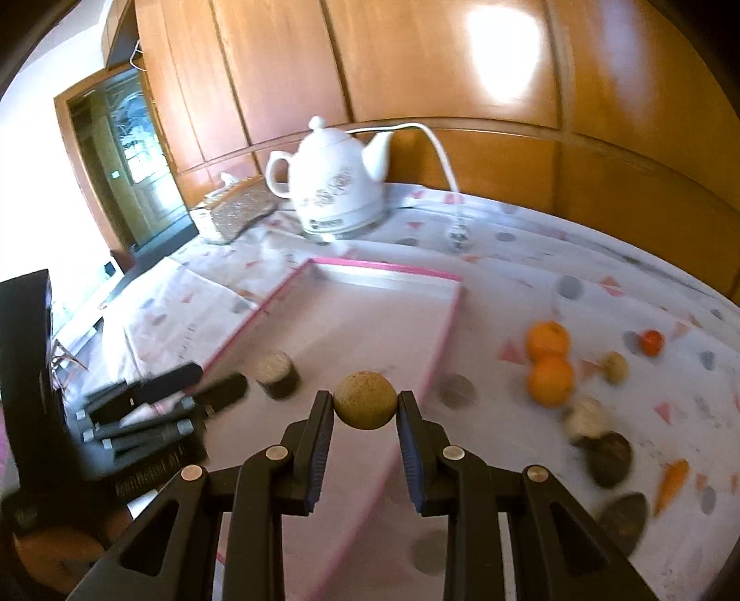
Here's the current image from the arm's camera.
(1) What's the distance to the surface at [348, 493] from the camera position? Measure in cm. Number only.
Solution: 16.4
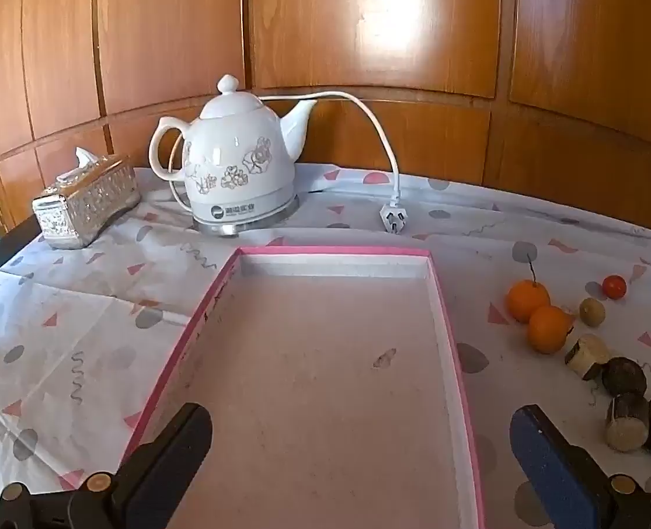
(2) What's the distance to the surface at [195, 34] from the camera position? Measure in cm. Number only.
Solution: 49.8
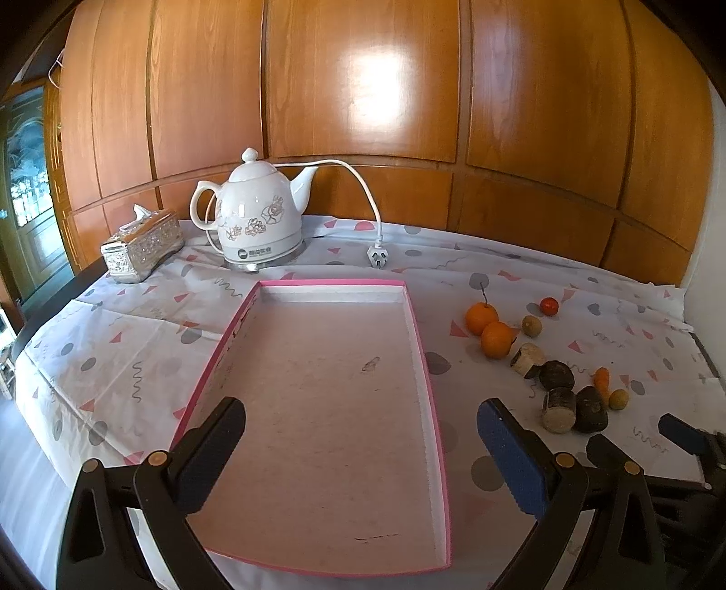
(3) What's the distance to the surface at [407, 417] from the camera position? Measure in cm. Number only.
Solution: 21.5
